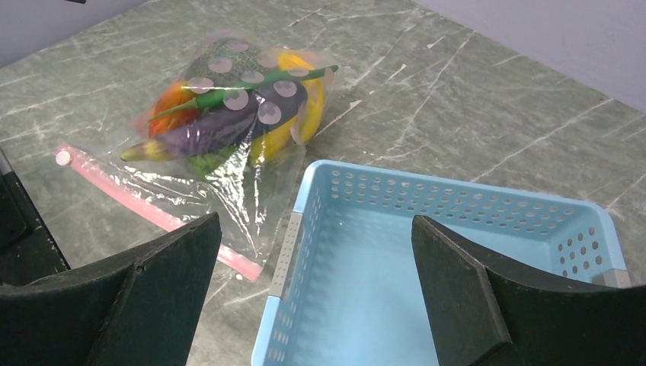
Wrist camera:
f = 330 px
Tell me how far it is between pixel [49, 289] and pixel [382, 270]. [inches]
About 13.1 inches
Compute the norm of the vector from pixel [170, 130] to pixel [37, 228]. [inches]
About 9.3 inches
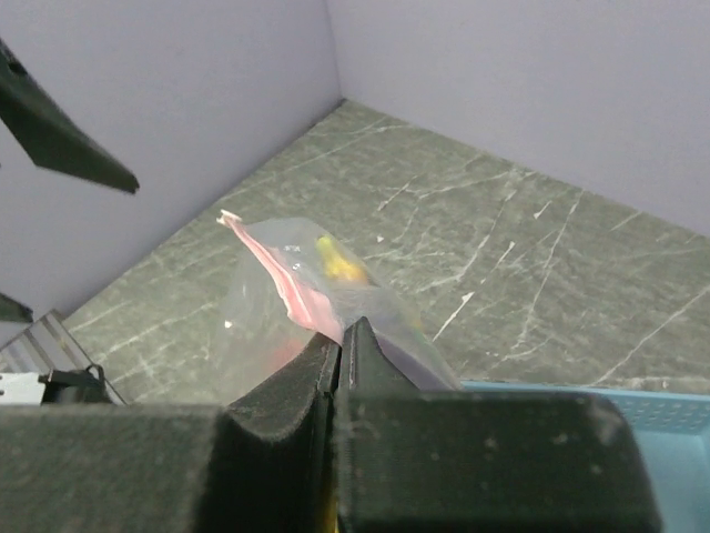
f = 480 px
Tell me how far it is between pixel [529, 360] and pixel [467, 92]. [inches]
About 18.4 inches
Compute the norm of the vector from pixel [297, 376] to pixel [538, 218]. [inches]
About 28.8 inches
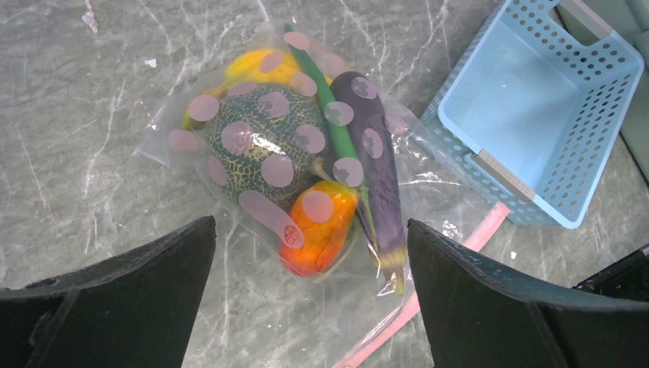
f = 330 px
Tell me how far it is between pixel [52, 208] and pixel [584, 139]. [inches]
About 24.9 inches
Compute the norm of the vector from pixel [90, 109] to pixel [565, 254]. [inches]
About 24.3 inches
